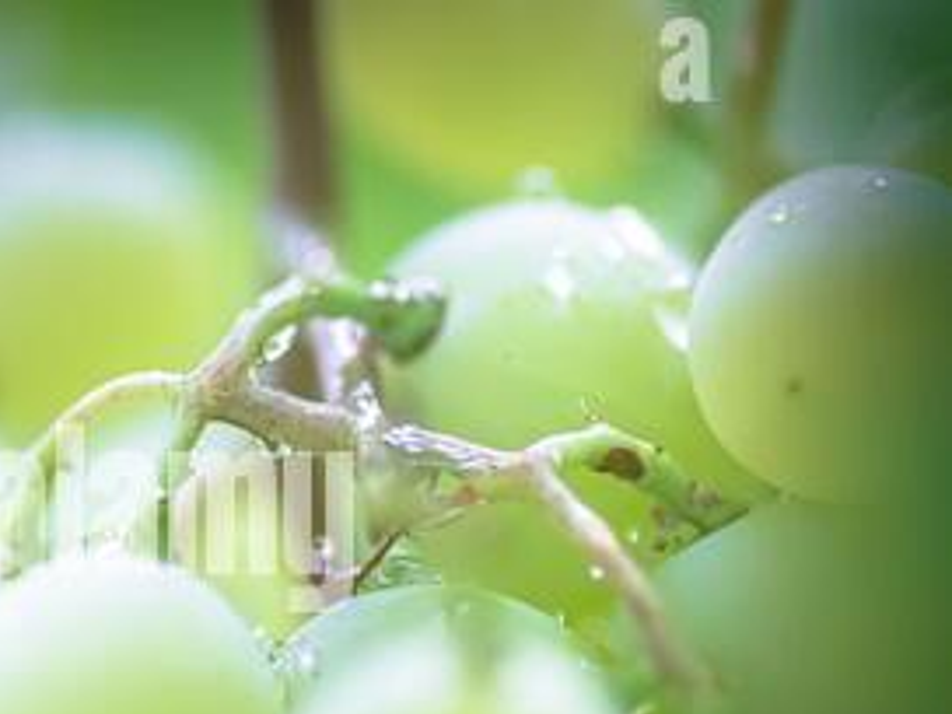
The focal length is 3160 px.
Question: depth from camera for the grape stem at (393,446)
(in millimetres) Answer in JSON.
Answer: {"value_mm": 128}

